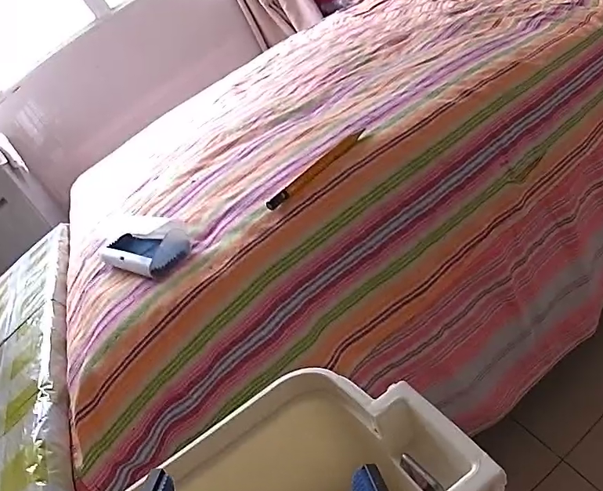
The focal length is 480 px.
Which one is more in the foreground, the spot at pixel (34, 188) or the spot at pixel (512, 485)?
The spot at pixel (512, 485).

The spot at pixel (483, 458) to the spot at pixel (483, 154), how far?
0.372m.

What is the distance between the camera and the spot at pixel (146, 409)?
0.366m.

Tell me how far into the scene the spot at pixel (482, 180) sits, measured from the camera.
0.465m.

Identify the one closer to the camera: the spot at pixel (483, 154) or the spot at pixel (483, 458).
The spot at pixel (483, 458).

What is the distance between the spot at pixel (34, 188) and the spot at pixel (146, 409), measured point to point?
2.234m.

